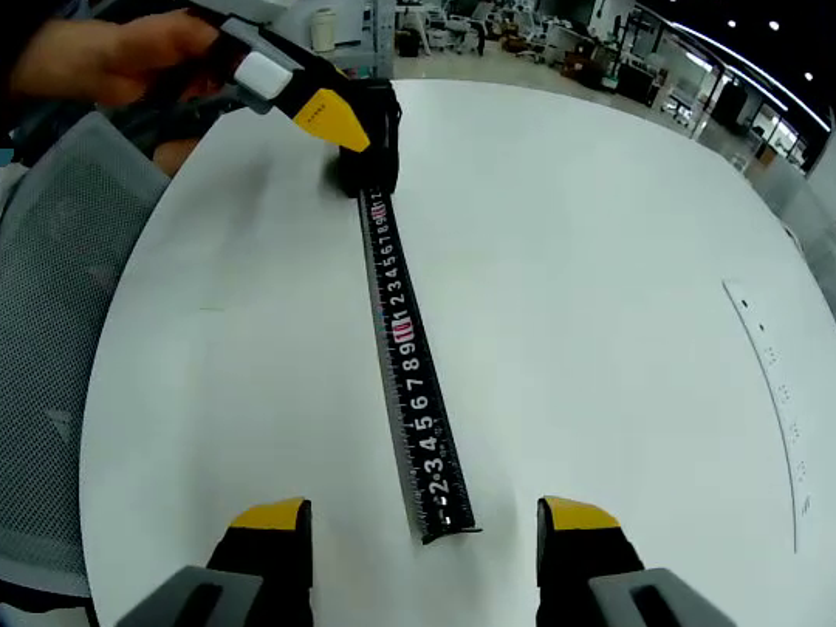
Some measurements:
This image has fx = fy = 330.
- distance from camera to the black tape measure? A rough figure will do.
- The depth is 14 cm.
- Test: the black tape measure width greater than 5 cm? Yes or no?
- No
